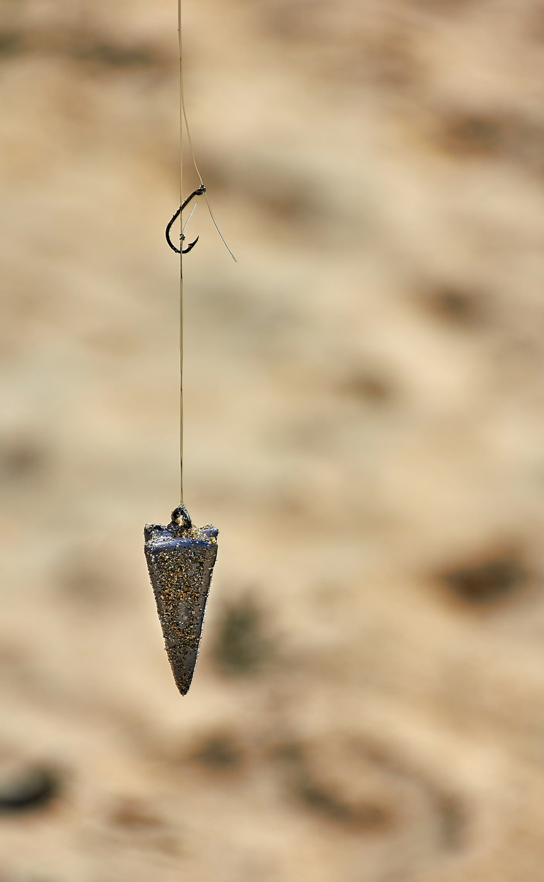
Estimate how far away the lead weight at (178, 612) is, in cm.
146.5
